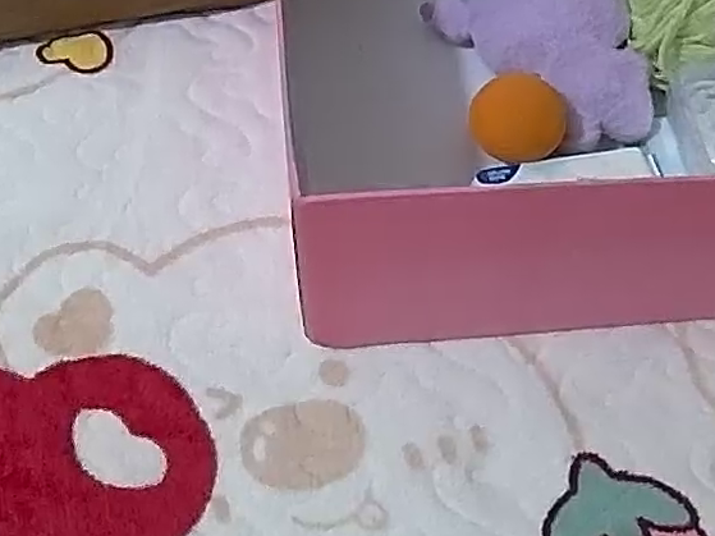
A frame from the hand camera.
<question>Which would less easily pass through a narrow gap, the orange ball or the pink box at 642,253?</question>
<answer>the pink box</answer>
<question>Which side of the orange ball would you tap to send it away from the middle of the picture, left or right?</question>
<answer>left</answer>
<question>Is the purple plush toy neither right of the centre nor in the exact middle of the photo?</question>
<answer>no</answer>
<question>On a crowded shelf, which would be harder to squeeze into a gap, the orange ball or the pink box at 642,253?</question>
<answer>the pink box</answer>
